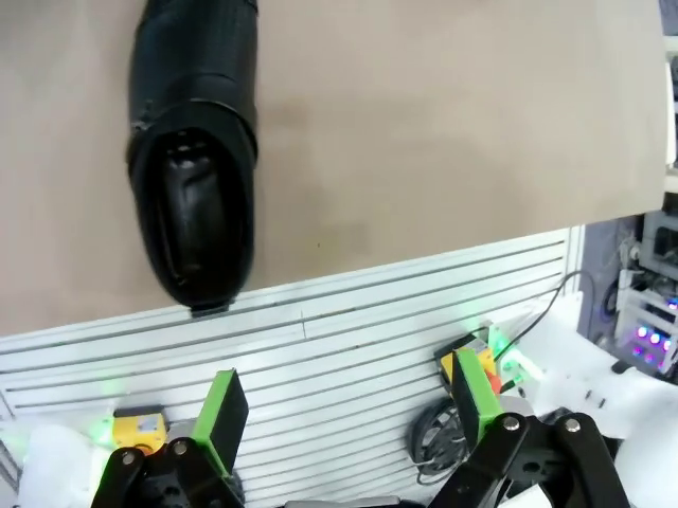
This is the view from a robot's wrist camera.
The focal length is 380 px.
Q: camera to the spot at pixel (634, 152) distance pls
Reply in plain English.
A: The spot at pixel (634, 152) appears at a camera distance of 16.9 in.
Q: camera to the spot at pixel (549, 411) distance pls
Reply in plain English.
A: The spot at pixel (549, 411) appears at a camera distance of 22.4 in.
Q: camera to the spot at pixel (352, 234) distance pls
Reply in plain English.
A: The spot at pixel (352, 234) appears at a camera distance of 13.1 in.
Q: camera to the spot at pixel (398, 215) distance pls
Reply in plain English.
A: The spot at pixel (398, 215) appears at a camera distance of 13.4 in.
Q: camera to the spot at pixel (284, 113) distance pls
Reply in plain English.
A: The spot at pixel (284, 113) appears at a camera distance of 11.1 in.
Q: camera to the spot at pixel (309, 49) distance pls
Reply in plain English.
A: The spot at pixel (309, 49) appears at a camera distance of 10.7 in.
